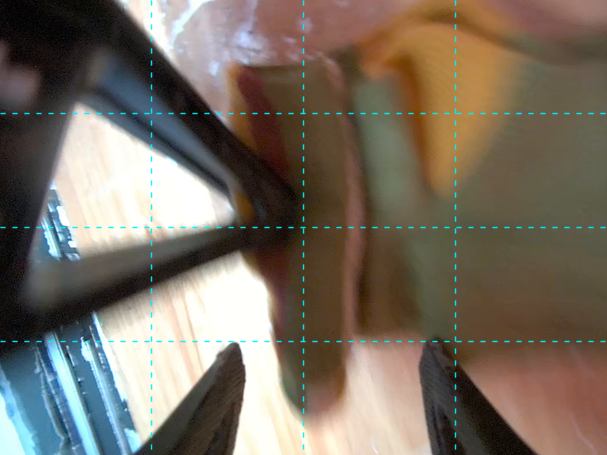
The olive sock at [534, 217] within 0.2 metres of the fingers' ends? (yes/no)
Yes

